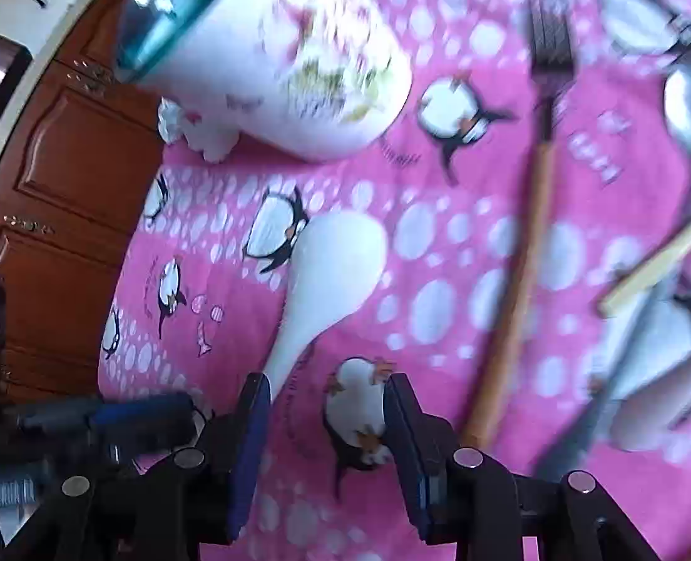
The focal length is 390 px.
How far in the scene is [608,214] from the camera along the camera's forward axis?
112 mm

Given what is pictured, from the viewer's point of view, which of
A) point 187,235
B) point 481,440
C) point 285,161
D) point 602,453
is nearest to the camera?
point 602,453

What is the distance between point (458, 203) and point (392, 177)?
1.50 inches

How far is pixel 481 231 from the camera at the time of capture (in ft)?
0.462

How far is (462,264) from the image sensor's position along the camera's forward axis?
0.142 meters

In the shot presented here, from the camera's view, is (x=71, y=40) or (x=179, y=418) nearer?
(x=179, y=418)

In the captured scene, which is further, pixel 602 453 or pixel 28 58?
pixel 28 58

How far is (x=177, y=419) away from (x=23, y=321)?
3.371ft

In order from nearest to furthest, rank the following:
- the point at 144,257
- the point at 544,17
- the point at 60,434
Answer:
1. the point at 544,17
2. the point at 60,434
3. the point at 144,257

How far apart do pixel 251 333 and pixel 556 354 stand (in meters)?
0.148

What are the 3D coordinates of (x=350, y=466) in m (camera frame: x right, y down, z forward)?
(0.003, 0.075, 0.143)

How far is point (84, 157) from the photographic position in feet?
2.789

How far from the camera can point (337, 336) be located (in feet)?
0.547

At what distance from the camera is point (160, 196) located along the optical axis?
32.5 cm

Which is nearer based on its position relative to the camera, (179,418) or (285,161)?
(179,418)

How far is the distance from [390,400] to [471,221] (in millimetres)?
77

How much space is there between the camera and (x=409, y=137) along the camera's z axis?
174 millimetres

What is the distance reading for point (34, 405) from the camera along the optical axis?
0.165 m

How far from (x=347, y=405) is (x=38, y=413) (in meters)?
0.178

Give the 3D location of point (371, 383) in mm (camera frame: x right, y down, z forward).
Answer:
(11, 41, 150)

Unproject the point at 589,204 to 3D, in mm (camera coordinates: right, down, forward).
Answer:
(88, -27, 117)

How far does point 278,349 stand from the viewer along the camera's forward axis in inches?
7.20

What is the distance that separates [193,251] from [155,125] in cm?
97.3
